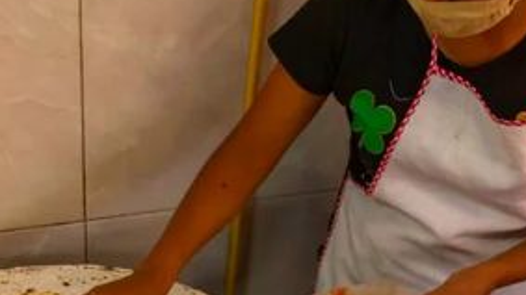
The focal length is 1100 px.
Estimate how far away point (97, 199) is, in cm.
158.1
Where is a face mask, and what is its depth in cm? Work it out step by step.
Position in the image: (460, 12)
Edges: (411, 8), (510, 13)
Size in pixels = sqrt((510 - 411)^2 + (13 - 8)^2) = 99 px
Physical size ≈ 10.8 cm
Depth = focal length * physical size / size in pixels = 1100 * 10.8 / 99 = 120.0 cm
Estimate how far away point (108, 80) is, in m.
1.471
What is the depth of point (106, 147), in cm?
153.3
